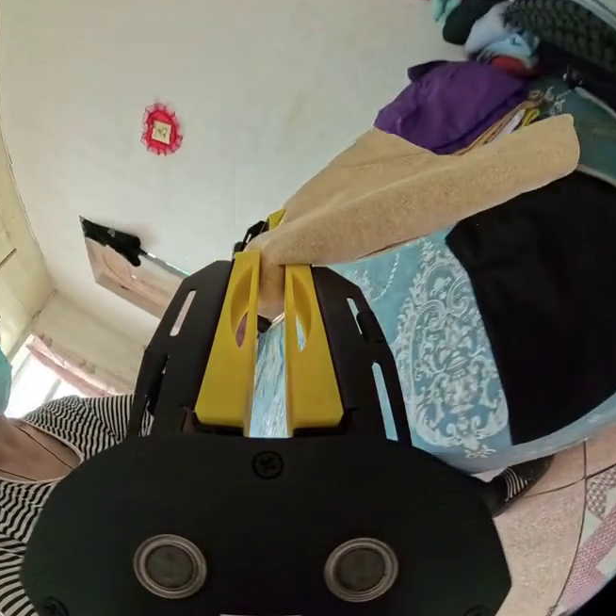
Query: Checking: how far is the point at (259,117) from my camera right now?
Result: 67.1 cm
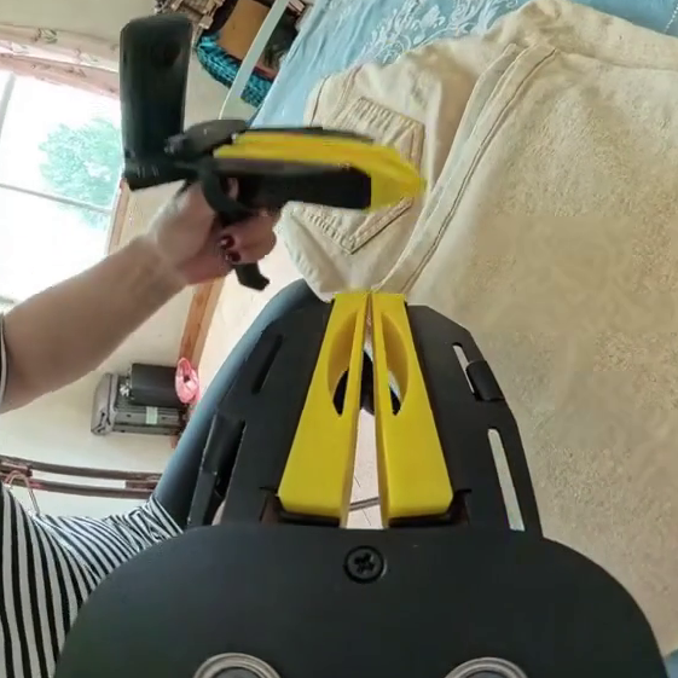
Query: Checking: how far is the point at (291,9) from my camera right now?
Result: 165.0 cm
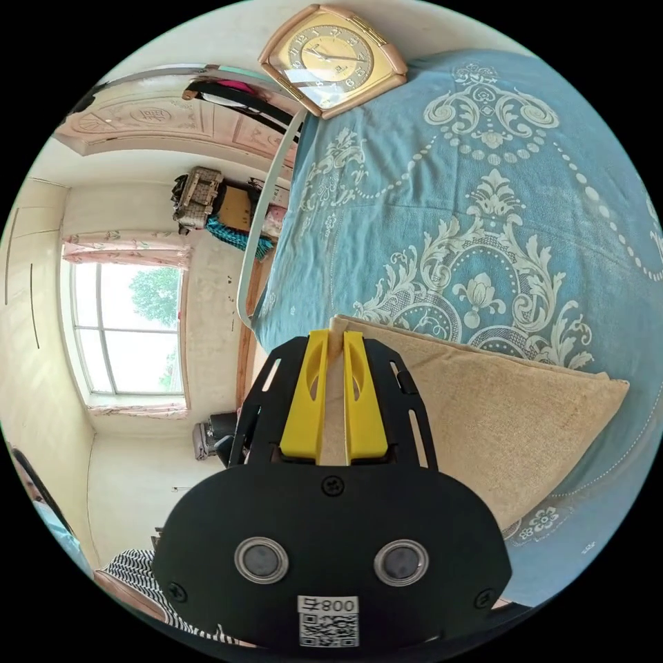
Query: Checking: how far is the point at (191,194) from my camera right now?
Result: 125.9 cm
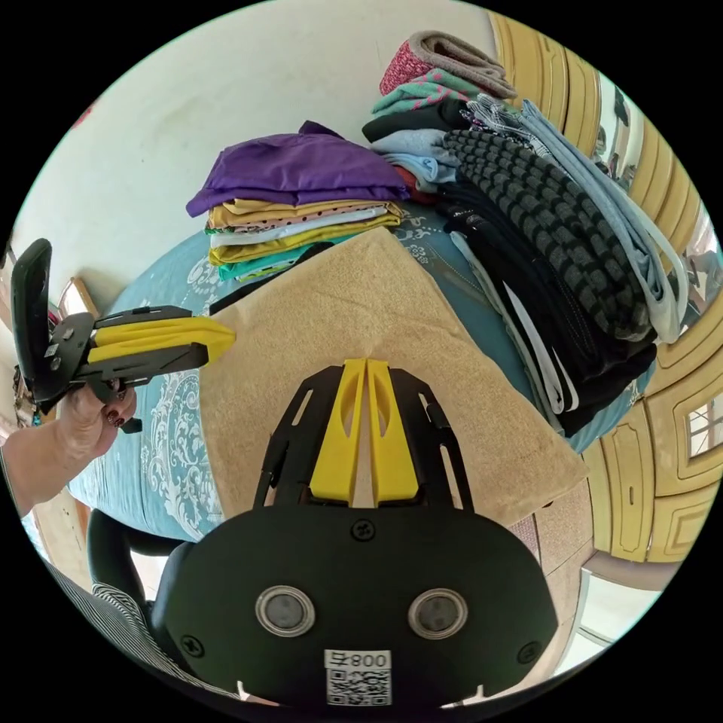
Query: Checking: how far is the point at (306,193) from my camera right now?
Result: 28.6 cm
